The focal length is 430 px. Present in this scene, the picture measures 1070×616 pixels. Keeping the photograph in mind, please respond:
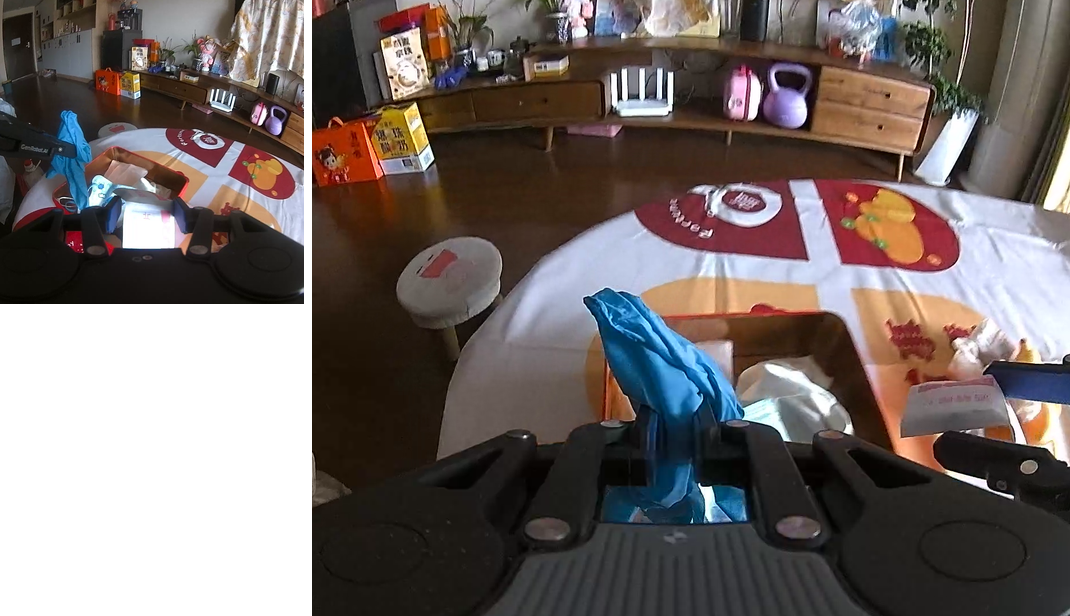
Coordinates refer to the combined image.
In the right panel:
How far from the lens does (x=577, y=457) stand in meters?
0.083

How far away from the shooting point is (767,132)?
1.620 meters

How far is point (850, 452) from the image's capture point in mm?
85

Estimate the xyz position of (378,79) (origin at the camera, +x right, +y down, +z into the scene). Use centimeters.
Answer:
(-148.1, -109.5, 141.2)

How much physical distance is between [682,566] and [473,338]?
383 mm

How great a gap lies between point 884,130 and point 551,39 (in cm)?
147.1

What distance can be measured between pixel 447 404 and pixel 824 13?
2.001 m

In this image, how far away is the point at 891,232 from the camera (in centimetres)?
53.5

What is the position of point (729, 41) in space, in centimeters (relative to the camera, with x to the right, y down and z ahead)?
(17.3, -111.0, 153.7)

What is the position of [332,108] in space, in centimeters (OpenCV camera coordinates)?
(-180.5, -101.2, 140.8)

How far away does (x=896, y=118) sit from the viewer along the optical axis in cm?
152.3

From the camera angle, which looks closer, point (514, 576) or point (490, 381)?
point (514, 576)

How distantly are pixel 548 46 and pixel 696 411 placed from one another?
1817mm

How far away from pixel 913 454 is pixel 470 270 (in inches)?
36.84

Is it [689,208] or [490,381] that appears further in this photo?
[689,208]

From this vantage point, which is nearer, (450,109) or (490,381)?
(490,381)

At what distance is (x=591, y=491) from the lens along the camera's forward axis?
7.1cm

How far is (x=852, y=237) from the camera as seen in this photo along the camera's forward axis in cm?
51.6

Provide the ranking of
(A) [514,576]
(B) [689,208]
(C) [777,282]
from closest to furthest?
(A) [514,576] → (C) [777,282] → (B) [689,208]

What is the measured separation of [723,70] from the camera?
1703mm

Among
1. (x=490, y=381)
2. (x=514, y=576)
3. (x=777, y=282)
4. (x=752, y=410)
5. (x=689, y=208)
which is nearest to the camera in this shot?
(x=514, y=576)

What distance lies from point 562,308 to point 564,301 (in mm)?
10

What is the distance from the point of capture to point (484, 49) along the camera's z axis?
5.314 feet
